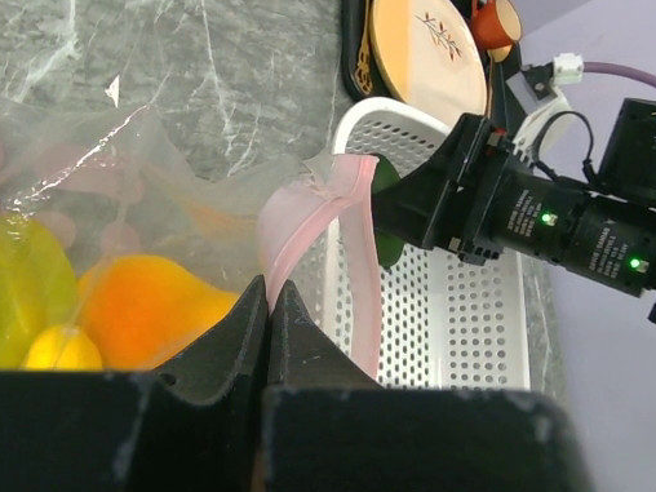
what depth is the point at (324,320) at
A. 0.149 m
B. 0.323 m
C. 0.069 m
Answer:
B
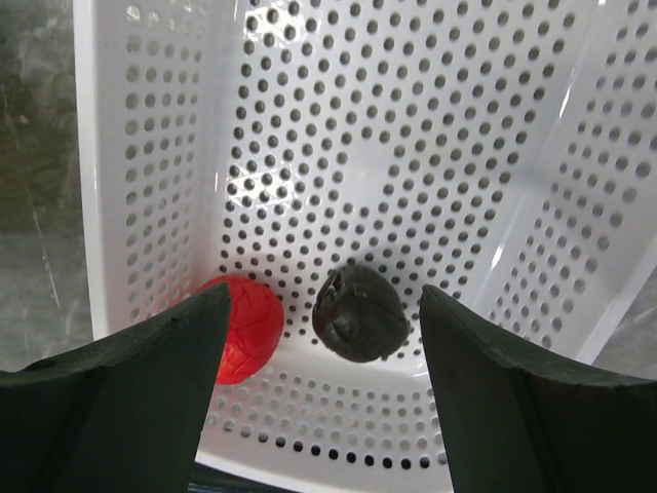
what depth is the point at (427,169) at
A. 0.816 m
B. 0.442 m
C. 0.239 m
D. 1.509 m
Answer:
C
